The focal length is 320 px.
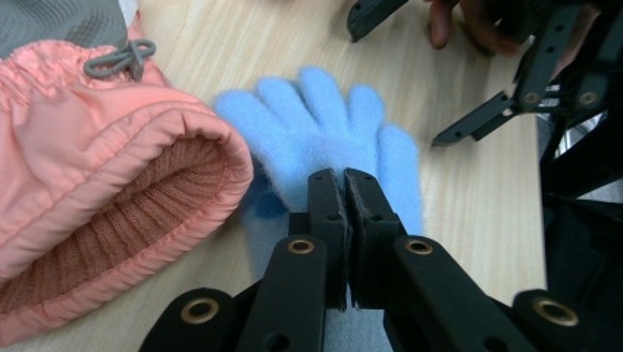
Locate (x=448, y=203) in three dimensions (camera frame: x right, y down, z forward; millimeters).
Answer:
(74, 14, 171)

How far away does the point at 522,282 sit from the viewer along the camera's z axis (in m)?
0.167

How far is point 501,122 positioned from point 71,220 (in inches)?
7.12

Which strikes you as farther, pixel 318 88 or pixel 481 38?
pixel 481 38

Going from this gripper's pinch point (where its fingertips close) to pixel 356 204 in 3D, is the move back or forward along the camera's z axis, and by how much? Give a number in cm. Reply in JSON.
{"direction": "back", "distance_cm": 2.6}

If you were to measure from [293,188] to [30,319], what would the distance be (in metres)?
0.093

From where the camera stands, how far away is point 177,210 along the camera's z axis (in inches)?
4.48

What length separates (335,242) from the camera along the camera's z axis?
81 mm

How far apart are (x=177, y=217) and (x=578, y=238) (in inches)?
13.91

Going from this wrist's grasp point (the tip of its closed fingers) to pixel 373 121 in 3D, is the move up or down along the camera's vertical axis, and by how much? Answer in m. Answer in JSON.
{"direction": "up", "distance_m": 0.035}

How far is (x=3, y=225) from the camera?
0.077m

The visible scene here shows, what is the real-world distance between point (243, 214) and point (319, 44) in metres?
0.115

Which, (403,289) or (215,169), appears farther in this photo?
(215,169)

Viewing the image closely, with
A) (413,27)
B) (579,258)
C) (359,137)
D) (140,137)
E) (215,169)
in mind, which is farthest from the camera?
(579,258)

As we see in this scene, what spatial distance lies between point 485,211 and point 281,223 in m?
0.120

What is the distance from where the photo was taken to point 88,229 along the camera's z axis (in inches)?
4.21

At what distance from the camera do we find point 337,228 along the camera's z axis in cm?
8.0

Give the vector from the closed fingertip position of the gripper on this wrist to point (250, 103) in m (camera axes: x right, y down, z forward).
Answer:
(-0.036, -0.039, 0.023)

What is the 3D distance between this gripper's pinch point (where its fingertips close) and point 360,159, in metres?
0.025

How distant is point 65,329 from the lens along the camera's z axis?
4.12 inches

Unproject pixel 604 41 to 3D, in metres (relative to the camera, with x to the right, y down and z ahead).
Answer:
(0.127, -0.058, 0.137)

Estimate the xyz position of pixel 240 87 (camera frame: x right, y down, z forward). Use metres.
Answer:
(-0.036, -0.045, 0.161)

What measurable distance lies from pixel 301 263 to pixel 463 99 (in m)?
0.187

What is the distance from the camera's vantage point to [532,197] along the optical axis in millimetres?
192

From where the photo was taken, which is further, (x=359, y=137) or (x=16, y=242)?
(x=359, y=137)

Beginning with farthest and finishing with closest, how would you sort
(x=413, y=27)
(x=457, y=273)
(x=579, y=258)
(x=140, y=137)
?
(x=579, y=258), (x=413, y=27), (x=140, y=137), (x=457, y=273)

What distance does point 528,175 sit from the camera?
19.8 cm
